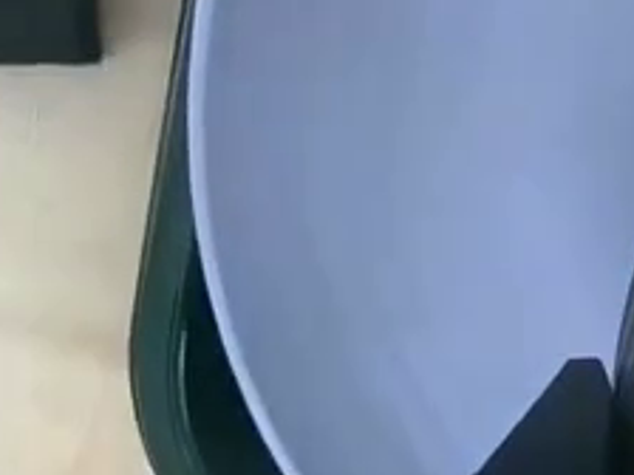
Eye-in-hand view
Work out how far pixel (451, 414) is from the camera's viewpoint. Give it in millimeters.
176mm.

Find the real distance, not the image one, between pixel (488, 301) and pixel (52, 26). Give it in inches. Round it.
4in.

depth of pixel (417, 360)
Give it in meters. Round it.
0.17m.

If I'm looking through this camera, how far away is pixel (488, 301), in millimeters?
170mm.

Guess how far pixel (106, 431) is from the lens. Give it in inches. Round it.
8in.

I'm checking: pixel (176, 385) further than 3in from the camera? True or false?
True.

